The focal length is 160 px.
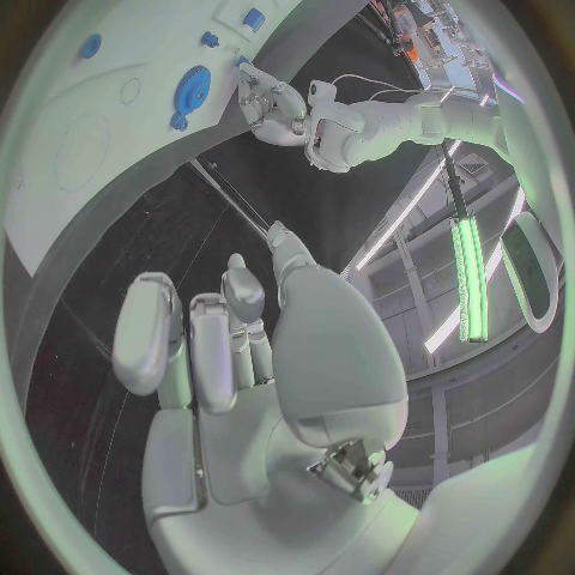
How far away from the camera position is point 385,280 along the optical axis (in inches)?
97.77

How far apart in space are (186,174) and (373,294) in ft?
9.568

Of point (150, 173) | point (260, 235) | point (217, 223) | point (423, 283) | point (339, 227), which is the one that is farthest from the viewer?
point (423, 283)

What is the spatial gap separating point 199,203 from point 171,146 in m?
0.639

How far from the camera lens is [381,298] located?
8.173 feet

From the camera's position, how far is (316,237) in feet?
4.347

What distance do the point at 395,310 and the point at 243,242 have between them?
2.608m

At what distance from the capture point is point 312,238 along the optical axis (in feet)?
4.351

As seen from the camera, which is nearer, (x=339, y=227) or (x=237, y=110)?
(x=237, y=110)

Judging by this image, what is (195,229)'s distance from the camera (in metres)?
0.743

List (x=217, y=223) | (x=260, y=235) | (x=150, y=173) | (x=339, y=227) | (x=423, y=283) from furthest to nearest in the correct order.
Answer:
(x=423, y=283), (x=339, y=227), (x=260, y=235), (x=217, y=223), (x=150, y=173)

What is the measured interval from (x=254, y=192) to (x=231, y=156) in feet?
0.842

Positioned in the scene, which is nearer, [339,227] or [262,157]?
[262,157]

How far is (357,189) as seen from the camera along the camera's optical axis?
1.119m

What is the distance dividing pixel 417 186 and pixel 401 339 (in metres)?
2.304

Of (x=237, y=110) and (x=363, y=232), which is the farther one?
(x=363, y=232)

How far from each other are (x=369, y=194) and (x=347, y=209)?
21.8cm

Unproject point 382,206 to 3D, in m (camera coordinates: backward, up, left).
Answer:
(-1.207, 0.574, -0.894)

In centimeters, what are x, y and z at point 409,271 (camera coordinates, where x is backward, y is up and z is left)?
(-200.6, 19.3, -192.7)

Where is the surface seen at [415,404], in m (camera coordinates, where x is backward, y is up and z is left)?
(-1.441, -1.201, -1.700)

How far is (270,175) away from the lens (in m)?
1.008

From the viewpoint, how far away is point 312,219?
1229 millimetres

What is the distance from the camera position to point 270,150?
91.9 cm
